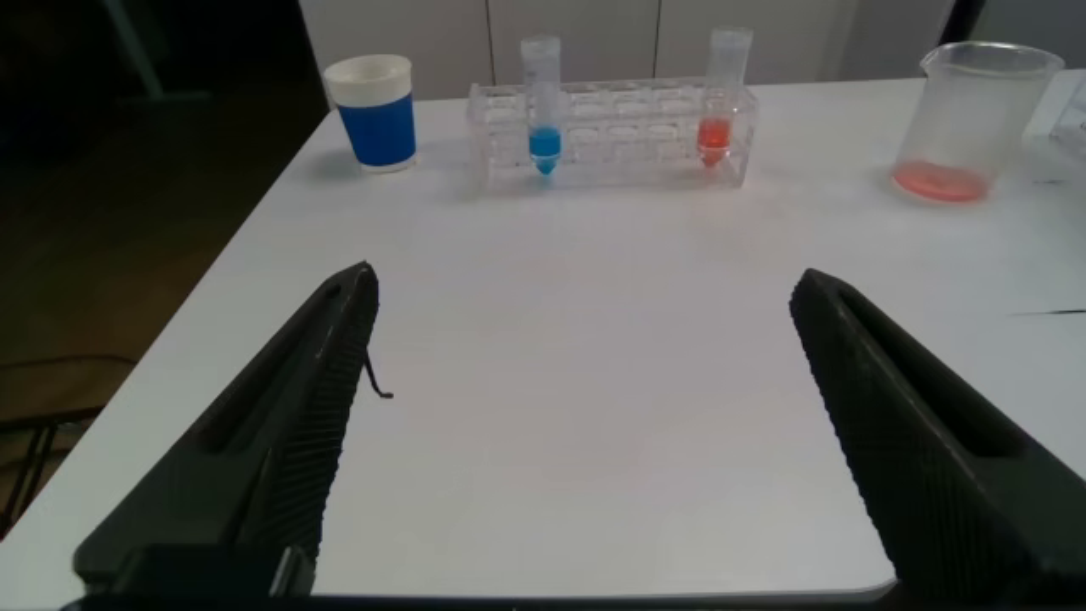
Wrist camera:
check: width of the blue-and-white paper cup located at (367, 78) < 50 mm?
no
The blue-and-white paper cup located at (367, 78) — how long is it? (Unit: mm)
roughly 105 mm
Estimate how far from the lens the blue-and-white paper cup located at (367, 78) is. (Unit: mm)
roughly 513 mm
